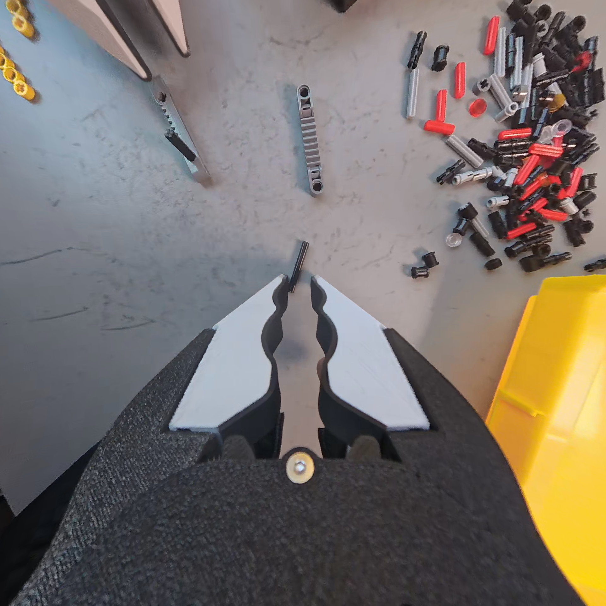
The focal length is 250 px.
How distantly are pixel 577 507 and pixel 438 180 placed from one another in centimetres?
23.4

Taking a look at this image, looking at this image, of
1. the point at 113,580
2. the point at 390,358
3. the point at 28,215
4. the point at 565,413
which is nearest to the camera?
the point at 113,580

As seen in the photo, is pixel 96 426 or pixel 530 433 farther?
pixel 96 426

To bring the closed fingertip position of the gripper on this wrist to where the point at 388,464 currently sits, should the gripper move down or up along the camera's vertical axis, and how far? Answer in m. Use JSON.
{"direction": "down", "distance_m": 0.048}

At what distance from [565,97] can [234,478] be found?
23.2 cm

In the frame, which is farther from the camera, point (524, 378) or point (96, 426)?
point (96, 426)

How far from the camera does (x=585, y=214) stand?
5.78 inches

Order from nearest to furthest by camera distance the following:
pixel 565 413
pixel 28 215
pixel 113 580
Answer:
pixel 113 580 < pixel 565 413 < pixel 28 215

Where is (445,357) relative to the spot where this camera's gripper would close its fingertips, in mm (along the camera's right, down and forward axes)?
(90, 49, 9)

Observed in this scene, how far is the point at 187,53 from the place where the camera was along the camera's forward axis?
12.4cm

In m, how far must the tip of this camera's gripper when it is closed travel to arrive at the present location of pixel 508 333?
0.133

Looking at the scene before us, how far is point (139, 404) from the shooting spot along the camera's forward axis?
68 mm

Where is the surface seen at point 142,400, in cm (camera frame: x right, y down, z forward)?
(-4.3, 2.6, 6.9)

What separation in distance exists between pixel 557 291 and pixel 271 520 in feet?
0.501

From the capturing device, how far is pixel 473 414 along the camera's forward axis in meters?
0.066

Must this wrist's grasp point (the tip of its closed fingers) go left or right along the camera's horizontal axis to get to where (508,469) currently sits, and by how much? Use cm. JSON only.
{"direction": "right", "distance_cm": 4.5}

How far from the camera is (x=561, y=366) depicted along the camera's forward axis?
11.0cm

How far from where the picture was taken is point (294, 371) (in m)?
0.163

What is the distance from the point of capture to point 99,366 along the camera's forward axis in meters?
0.162

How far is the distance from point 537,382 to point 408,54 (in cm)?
18.2

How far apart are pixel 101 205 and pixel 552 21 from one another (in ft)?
0.875

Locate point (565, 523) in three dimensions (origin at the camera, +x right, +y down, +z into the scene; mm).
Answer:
(177, 149, 172)

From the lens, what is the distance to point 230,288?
0.157 meters

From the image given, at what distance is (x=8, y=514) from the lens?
17.9cm

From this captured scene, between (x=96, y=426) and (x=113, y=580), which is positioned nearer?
(x=113, y=580)

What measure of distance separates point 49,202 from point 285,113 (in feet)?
0.484

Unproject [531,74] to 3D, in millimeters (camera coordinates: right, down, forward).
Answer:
(122, -122, 136)
